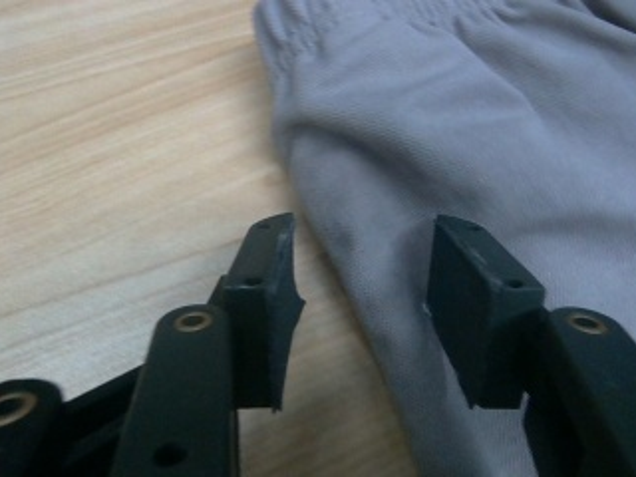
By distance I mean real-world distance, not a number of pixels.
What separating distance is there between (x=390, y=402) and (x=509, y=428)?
2.5 cm

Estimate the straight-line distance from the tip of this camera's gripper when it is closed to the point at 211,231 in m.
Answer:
0.042

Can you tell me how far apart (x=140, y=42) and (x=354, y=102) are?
8.6cm

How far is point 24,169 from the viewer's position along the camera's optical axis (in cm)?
12.5

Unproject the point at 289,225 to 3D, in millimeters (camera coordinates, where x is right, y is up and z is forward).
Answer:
(-6, 3, 92)

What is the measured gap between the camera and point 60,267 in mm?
112

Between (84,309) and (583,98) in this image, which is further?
(583,98)

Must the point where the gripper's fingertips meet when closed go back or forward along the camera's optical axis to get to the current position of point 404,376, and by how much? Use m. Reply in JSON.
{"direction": "back", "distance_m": 0.026}

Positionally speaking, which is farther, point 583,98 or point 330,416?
point 583,98

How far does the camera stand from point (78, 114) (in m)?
0.135

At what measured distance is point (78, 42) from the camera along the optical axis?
149mm

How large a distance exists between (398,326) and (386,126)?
0.051 metres

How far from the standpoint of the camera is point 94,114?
0.136m

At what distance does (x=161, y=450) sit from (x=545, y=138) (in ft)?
0.390

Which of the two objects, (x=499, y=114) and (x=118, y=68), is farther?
(x=118, y=68)

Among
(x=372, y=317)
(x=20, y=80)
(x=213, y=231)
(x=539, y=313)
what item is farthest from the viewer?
(x=20, y=80)

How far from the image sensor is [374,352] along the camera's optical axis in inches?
3.81

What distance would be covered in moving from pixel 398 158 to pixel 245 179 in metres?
0.045

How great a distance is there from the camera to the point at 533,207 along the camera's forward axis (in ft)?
0.339

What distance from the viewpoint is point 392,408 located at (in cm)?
9.5

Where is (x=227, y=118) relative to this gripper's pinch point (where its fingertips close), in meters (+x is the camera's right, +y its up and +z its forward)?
(-0.040, 0.046, 0.023)

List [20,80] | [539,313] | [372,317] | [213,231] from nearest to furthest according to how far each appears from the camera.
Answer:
[539,313] → [372,317] → [213,231] → [20,80]

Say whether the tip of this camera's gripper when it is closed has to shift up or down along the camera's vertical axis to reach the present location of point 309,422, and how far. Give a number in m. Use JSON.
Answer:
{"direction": "down", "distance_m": 0.034}

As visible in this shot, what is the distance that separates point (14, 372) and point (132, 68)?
9.9 centimetres

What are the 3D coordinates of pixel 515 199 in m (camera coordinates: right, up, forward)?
(0.048, 0.009, 0.104)

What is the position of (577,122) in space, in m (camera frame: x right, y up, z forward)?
(0.078, 0.035, 0.127)

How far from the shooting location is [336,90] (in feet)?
0.392
